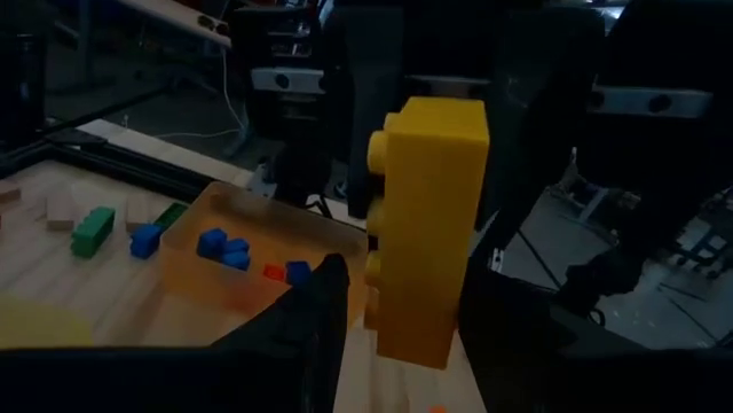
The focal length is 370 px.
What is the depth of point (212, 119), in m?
3.111
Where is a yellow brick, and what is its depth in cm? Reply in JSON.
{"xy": [426, 230], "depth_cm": 8.2}
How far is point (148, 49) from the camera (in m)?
3.630
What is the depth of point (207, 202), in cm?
54.8
